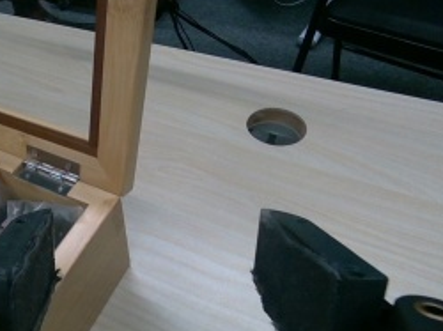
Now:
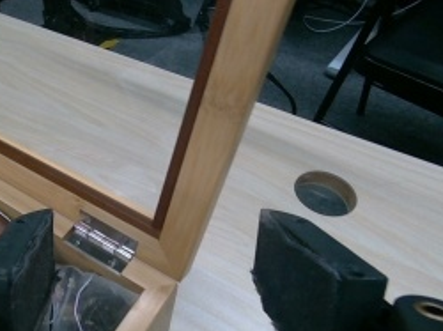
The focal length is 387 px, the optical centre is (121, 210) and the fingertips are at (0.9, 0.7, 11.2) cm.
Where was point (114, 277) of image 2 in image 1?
[62, 201]
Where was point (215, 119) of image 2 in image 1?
[121, 22]
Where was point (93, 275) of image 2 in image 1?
[42, 203]
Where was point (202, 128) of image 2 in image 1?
[112, 34]
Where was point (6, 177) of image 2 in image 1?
out of view
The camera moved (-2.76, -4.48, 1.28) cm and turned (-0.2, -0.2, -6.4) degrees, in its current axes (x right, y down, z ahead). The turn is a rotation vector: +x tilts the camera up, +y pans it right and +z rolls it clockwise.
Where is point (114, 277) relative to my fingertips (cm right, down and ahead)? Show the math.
Same point in image 1: (62, 201)
Lens distortion: small
With the camera's turn undone = (62, 201) rotated by (0.2, 0.2, 6.4) degrees = (65, 193)
Parallax in y = 193 - 277 = -84 px
Pixels from centre = 193 - 210 = -17 px
Depth = (focal length × move down - pixels from centre × move ahead) / parallax = (387 × (-4.48) - (-17) × 1.28) / (-84) = (-1733.76 - (-21.76)) / (-84) = -1712 / (-84) = 20.4 cm
Right of the camera = (x - centre x) × depth / focal length = (114 - 121) × 20.4 / 387 = -0.4 cm
Down from the camera = (y - centre y) × depth / focal length = (277 - 210) × 20.4 / 387 = 3.5 cm
Offset = (right, down, depth) - fingertips = (-0.4, 3.5, 20.4) - (0.9, 0.7, 11.2) = (-1.3, 2.8, 9.2) cm
If I closed now, would that point be between the fingertips? no
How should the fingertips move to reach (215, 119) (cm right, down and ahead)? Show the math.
Same point in image 1: (121, 22)
Lens distortion: small
With the camera's turn undone = (121, 22) rotated by (0.2, 0.2, 6.4) degrees = (143, 22)
Parallax in y = 22 - 119 = -97 px
Pixels from centre = 22 - 210 = -188 px
Depth = (focal length × move down - pixels from centre × move ahead) / parallax = (387 × (-4.48) - (-188) × 1.28) / (-97) = (-1733.76 - (-240.64)) / (-97) = -1493.12 / (-97) = 15.4 cm
Right of the camera = (x - centre x) × depth / focal length = (215 - 121) × 15.4 / 387 = 3.7 cm
Down from the camera = (y - centre y) × depth / focal length = (119 - 210) × 15.4 / 387 = -3.6 cm
Offset = (right, down, depth) - fingertips = (3.7, -3.6, 15.4) - (0.9, 0.7, 11.2) = (2.8, -4.3, 4.2) cm
If I closed now, would that point be between the fingertips? no
